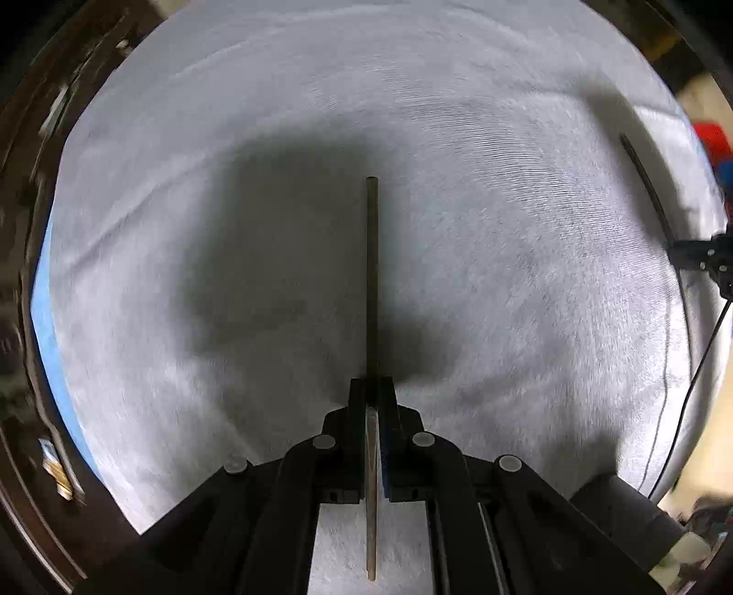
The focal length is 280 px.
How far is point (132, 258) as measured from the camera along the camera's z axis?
111mm

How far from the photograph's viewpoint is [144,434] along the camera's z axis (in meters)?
0.117

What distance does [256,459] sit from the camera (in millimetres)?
115

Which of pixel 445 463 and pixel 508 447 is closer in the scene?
pixel 445 463

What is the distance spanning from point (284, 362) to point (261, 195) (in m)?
0.071

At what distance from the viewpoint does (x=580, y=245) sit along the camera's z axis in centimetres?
9.4

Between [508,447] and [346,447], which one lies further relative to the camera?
[508,447]

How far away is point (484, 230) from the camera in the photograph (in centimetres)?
10.1

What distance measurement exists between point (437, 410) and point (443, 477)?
0.149 feet

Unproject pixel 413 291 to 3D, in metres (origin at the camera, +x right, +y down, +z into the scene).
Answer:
(0.019, -0.009, 0.105)

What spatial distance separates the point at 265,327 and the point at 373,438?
64mm

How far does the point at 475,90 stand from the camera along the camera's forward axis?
0.306 feet

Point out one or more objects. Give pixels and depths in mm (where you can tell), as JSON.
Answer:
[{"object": "grey cloth", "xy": [183, 160], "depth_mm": 107}, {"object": "thin dark chopstick", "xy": [372, 274], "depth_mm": 106}, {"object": "thin black cable", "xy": [692, 381]}]

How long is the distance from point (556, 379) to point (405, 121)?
0.130 metres

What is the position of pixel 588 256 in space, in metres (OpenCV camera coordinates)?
(0.100, -0.026, 0.093)

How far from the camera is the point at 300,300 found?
0.109 meters

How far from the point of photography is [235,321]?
0.362 feet

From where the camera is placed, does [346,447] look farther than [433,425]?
No
